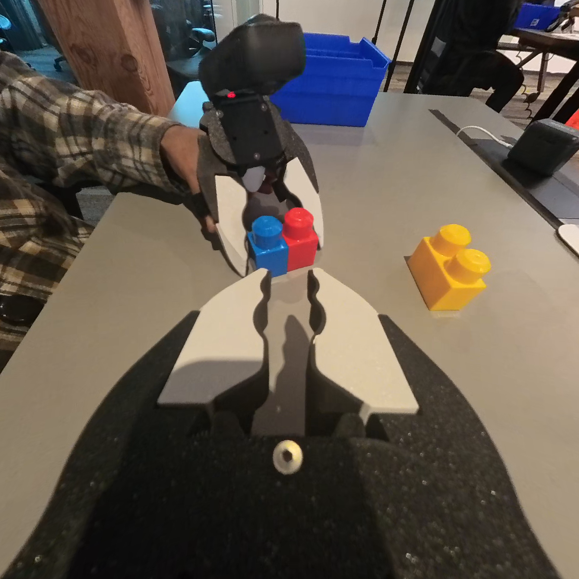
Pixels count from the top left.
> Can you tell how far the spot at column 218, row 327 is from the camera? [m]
Around 0.087 metres.
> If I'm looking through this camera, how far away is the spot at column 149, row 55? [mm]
About 621 millimetres from the camera.
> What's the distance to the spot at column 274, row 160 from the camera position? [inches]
Roughly 9.1 inches from the viewpoint.
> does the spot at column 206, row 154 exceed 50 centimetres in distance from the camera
No
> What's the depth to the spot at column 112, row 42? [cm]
The depth is 55.3 centimetres.
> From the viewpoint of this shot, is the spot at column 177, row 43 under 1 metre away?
No
